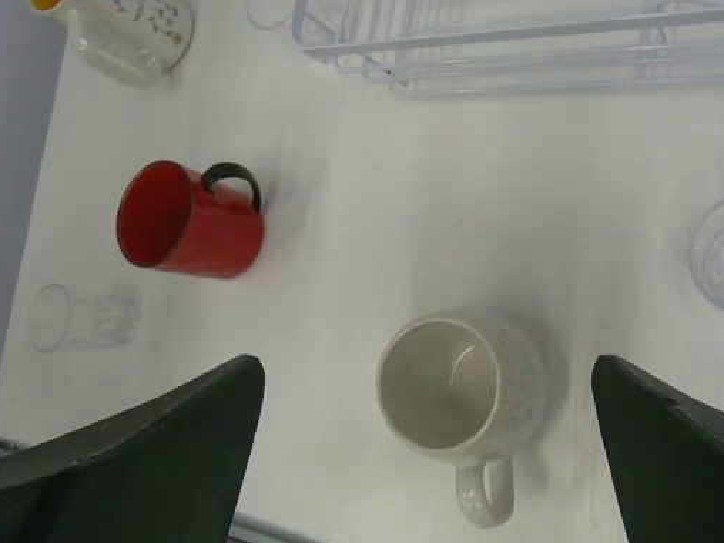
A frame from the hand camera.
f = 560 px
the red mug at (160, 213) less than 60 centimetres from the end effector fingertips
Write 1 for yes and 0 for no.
1

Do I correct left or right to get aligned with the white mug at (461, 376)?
right

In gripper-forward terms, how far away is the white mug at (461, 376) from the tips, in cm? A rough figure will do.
12 centimetres

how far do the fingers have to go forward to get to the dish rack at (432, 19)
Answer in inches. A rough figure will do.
15 inches

